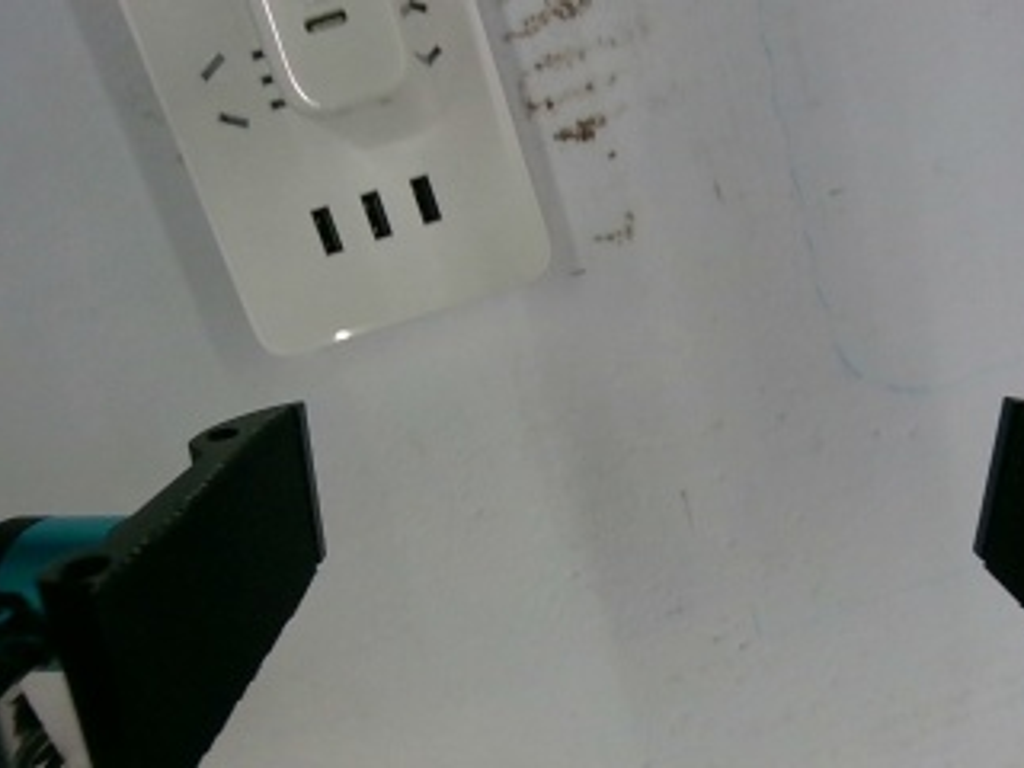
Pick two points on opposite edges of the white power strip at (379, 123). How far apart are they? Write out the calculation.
Actual span ≈ 8.5 cm
Edge pixels: (196, 182), (501, 85)
Span in the image = √((501 − 196)² + (182 − 85)²) = 320 px
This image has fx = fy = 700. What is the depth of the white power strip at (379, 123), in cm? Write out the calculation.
Depth = focal length × actual span ÷ span in the image = 700 × 8.5 ÷ 320 = 18.6 cm
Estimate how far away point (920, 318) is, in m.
0.235
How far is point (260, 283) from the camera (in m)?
0.189
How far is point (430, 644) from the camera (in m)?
0.246
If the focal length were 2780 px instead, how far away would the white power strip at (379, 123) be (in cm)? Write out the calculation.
Depth = focal length × actual span ÷ span in the image = 2780 × 8.5 ÷ 320 = 73.8 cm
